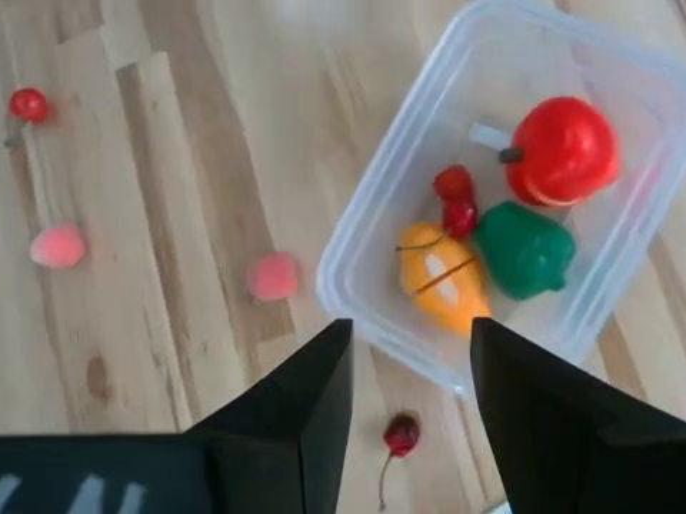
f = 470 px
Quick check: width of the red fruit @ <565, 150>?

Just about 0.050 m.

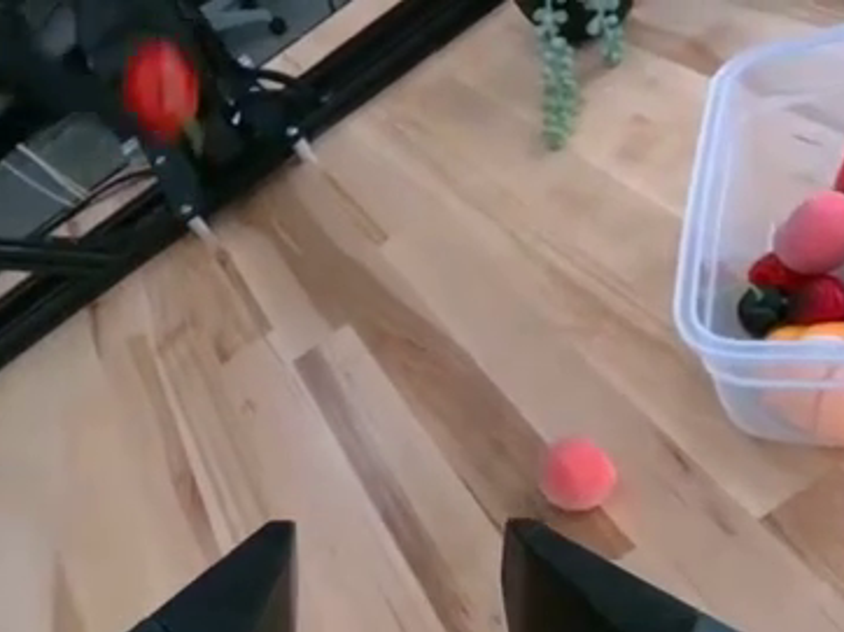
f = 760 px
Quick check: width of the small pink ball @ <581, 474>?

Just about 0.032 m.

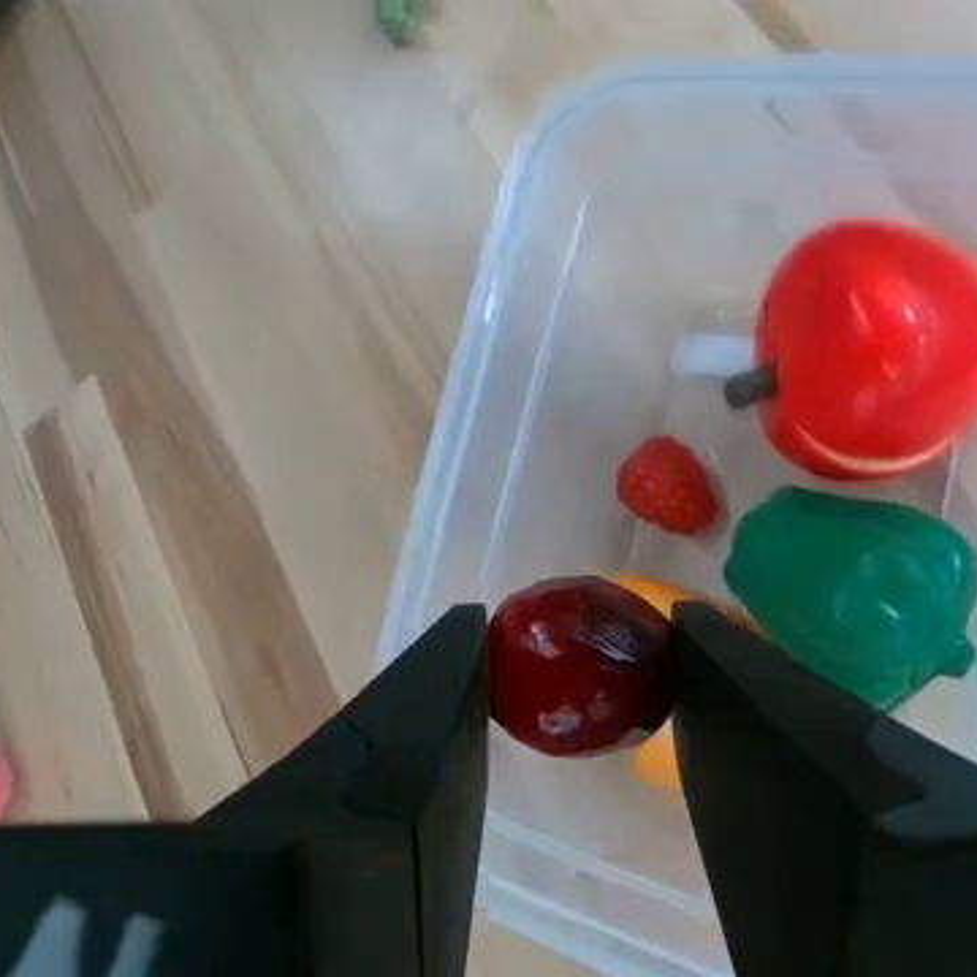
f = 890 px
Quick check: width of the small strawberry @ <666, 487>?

Just about 0.030 m.

